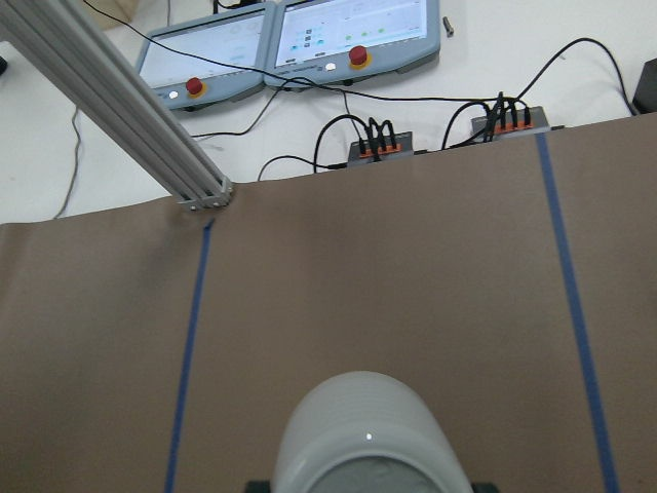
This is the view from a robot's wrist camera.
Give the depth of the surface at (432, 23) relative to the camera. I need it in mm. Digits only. 749
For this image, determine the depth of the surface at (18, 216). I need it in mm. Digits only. 897
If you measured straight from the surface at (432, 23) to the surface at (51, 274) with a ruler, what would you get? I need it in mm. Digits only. 677
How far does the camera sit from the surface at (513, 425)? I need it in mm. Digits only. 401
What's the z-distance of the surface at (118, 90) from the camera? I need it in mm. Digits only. 434
